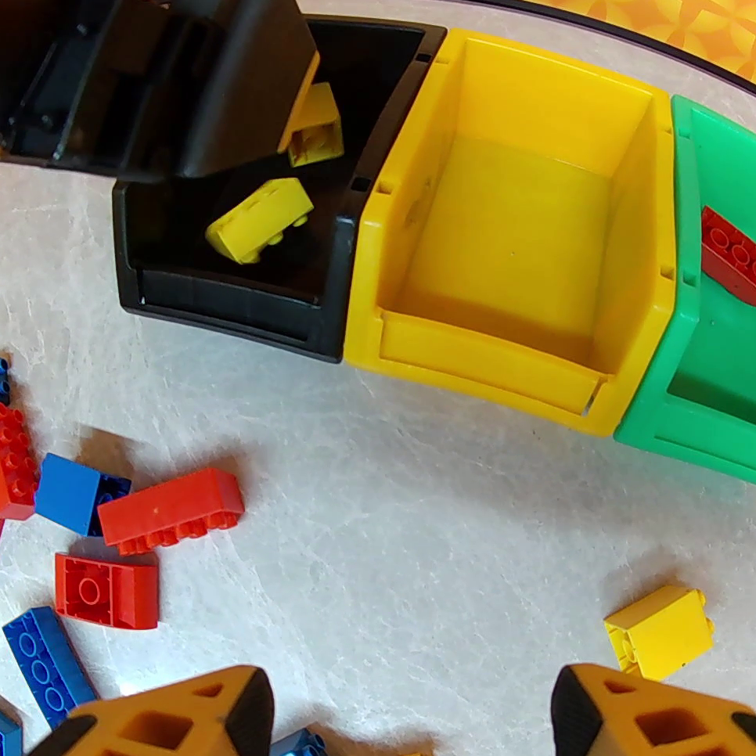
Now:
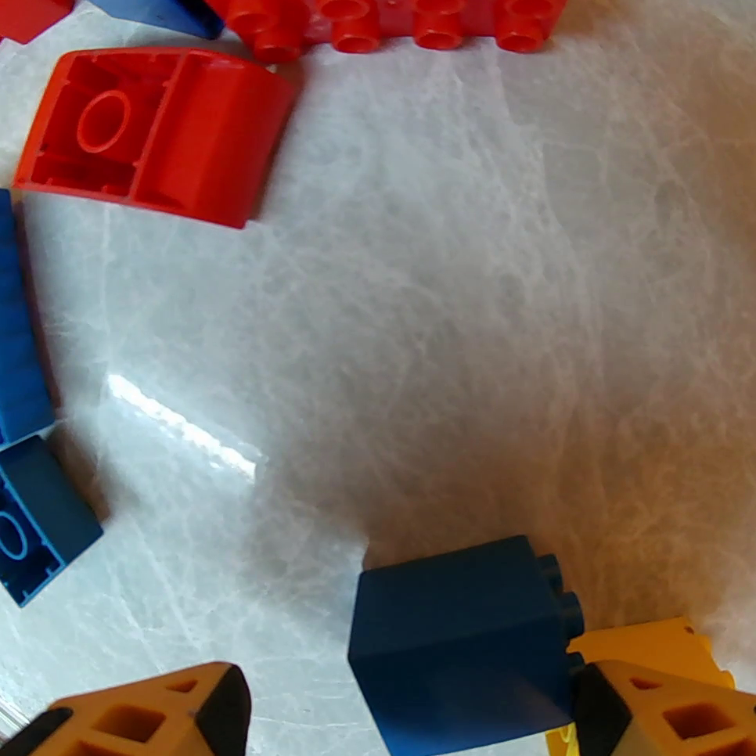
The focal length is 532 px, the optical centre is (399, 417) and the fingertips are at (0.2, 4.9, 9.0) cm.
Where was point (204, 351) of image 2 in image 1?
[158, 675]
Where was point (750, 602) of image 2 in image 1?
[464, 738]
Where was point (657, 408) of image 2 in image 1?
[343, 662]
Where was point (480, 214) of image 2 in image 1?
[240, 604]
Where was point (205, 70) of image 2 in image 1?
[120, 572]
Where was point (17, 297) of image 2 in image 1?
[71, 656]
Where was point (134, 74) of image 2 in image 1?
[93, 571]
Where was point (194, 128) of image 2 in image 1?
[125, 596]
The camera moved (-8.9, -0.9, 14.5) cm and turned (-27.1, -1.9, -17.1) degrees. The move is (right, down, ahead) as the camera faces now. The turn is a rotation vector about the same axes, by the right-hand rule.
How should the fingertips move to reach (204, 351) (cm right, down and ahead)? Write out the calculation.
Same point in image 1: (158, 675)
Lens distortion: too large to triangulate
Depth by eye ≈ 10.7 cm
Right of the camera ≈ -4.2 cm
Down from the camera ≈ -1.4 cm
Offset = (right, down, depth) - fingertips = (-4.2, -1.4, 10.7) - (0.2, 4.9, 9.0) = (-4.4, -6.3, 1.7) cm
If I closed now, would that point be between the fingertips? no
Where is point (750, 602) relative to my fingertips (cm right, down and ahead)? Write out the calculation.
Same point in image 1: (464, 738)
Lens distortion: too large to triangulate
Depth by eye ≈ 11.5 cm
Right of the camera ≈ 9.9 cm
Down from the camera ≈ 5.2 cm
Offset = (right, down, depth) - fingertips = (9.9, 5.2, 11.5) - (0.2, 4.9, 9.0) = (9.7, 0.3, 2.5) cm
If I closed now, would that point be between the fingertips? no
